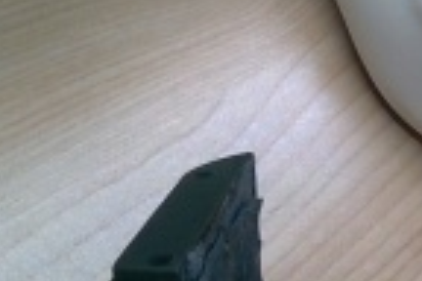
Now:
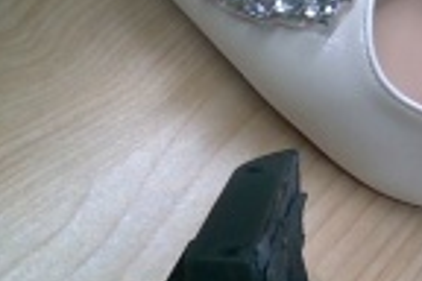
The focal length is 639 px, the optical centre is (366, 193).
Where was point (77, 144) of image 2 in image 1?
[215, 58]
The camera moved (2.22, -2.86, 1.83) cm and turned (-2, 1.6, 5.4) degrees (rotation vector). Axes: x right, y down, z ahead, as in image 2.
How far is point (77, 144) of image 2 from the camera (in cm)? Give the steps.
Match in image 1: (215, 58)
Lens distortion: small
With the camera's turn undone = (215, 58) rotated by (2, -1.6, -5.4) degrees = (181, 49)
Disparity in x = 181 − 77 = 104 px
Pixels from centre = 181 − 366 = -185 px
Depth = (focal length × move right − pixels from centre × move ahead) / disparity = (639 × 2.22 − (-185) × 1.83) / 104 = (1418.58 − (-338.55)) / 104 = 1757.13 / 104 = 16.9 cm
